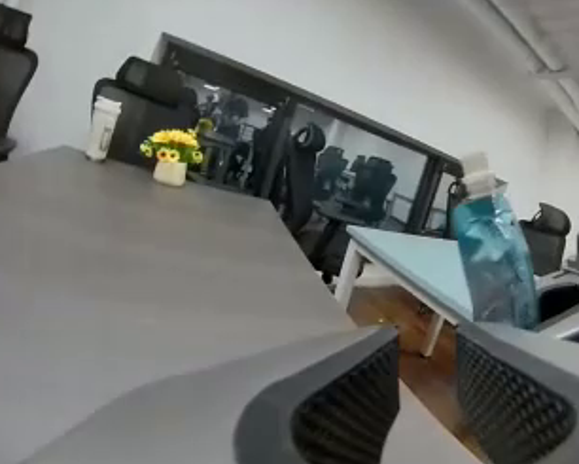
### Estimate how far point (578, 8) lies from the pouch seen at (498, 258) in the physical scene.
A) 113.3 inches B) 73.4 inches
A

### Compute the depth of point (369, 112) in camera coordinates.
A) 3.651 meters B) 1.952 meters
B

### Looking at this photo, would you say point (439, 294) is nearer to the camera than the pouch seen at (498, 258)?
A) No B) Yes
A

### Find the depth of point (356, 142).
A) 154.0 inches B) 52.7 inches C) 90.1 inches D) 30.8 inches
C

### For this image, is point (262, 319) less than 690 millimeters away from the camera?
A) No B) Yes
B

